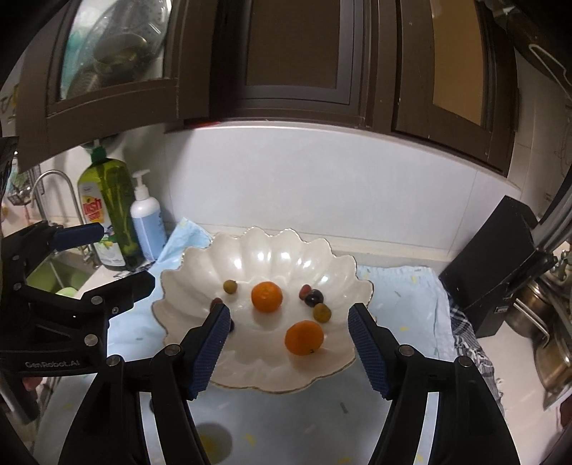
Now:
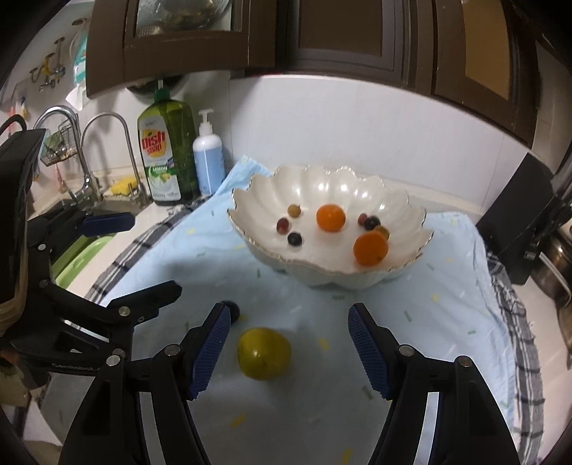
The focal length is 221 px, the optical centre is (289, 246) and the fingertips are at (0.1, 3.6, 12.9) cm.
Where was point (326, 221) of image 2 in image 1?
[260, 303]
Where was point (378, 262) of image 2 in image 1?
[312, 354]
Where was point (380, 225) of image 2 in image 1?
[322, 302]
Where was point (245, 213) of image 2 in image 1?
[175, 299]
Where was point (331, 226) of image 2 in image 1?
[267, 308]
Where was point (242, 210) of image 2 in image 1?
[171, 297]
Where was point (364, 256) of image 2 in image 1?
[296, 349]
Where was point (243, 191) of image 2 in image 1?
[175, 271]
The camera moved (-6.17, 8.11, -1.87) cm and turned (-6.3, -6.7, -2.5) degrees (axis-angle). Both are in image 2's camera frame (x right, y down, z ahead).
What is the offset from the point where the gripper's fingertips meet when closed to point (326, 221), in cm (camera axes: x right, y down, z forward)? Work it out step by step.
In image 1: (260, 303)
Lens distortion: small
Corrected for the turn = (260, 303) rotated by (6.3, 6.7, 2.5) degrees = (285, 277)
Parallax in y = 277 − 221 = 56 px
Pixels from centre = 277 − 246 = 31 px
Depth = (focal length × move down − pixels from centre × move ahead) ÷ parallax = (221 × 8.11 − 31 × (-1.87)) ÷ 56 = (1792.31 − (-57.97)) ÷ 56 = 1850.28 ÷ 56 = 33.0 cm
Right of the camera ≈ 5.6 cm
Down from the camera ≈ -3.6 cm
Offset = (right, down, depth) − fingertips = (5.6, -3.6, 33.0) − (0.1, 3.6, 12.9) = (5.5, -7.2, 20.1) cm
Between the fingers? no
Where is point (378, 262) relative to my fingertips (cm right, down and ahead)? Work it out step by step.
In image 1: (312, 354)
Lens distortion: too large to triangulate
Estimated depth ≈ 26.4 cm
Right of the camera ≈ 11.3 cm
Down from the camera ≈ 2.0 cm
Offset = (right, down, depth) − fingertips = (11.3, 2.0, 26.4) − (0.1, 3.6, 12.9) = (11.2, -1.6, 13.5) cm
Between the fingers? no
